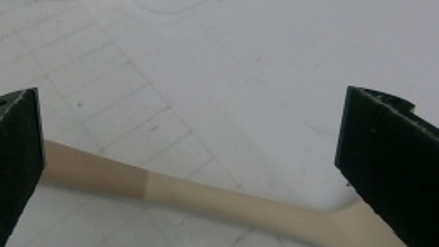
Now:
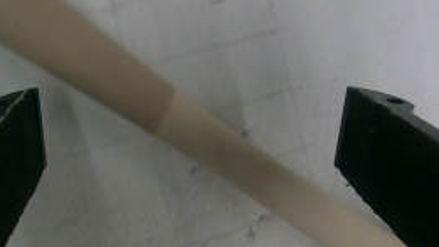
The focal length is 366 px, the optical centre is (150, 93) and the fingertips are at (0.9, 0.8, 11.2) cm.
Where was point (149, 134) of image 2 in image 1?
[141, 203]
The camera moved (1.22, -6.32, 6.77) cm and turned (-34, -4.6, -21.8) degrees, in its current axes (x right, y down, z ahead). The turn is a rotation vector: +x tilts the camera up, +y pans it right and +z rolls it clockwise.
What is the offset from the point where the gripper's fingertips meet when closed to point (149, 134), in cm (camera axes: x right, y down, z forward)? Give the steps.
Same point in image 1: (141, 203)
Lens distortion: small
With the camera's turn undone = (141, 203) rotated by (34, 4.6, 21.8) degrees = (172, -21)
Shift in y = -21 - 134 = -155 px
Pixels from centre = -21 - 93 = -114 px
Depth = (focal length * move down - pixels from centre * move ahead) / shift = (366 * (-6.32) - (-114) * 6.77) / (-155) = (-2313.12 - (-771.78)) / (-155) = -1541.34 / (-155) = 9.9 cm
Right of the camera = (x - centre x) * depth / focal length = (149 - 150) * 9.9 / 366 = 0.0 cm
Down from the camera = (y - centre y) * depth / focal length = (134 - 93) * 9.9 / 366 = 1.1 cm
From the fingertips = (right, down, depth) - fingertips = (0.0, 1.1, 9.9) - (0.9, 0.8, 11.2) = (-0.9, 0.3, -1.3) cm
Between the fingers? yes
